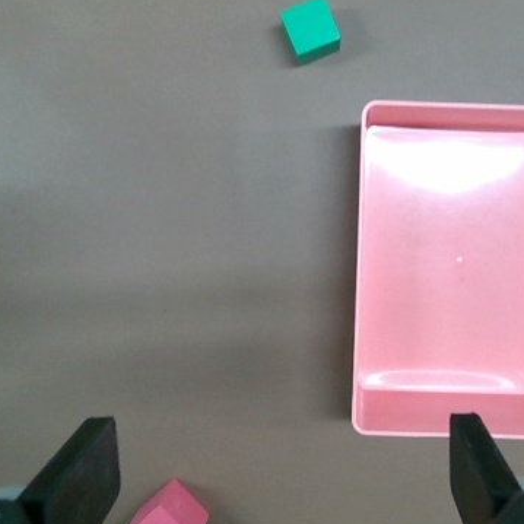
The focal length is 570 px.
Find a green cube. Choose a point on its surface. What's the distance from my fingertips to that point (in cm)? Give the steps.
Where the fingertips would meet: at (284, 424), depth ≈ 16.4 cm
Green cube: at (310, 28), depth ≈ 58.6 cm
Forward = object depth - fingertip depth = 58.6 - 16.4 = 42.2 cm
Right of the fingertips ≈ -0.1 cm
Down from the fingertips ≈ -25.7 cm
Distance = √(forward² + right² + down²) = √(42.2² + (-0.1)² + (-25.7)²) = 49.4 cm
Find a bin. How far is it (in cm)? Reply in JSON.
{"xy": [480, 118], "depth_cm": 58.3}
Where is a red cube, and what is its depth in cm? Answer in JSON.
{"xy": [167, 520], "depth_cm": 59.9}
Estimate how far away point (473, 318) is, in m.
0.643
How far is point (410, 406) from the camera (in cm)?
60.8
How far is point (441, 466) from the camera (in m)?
0.652
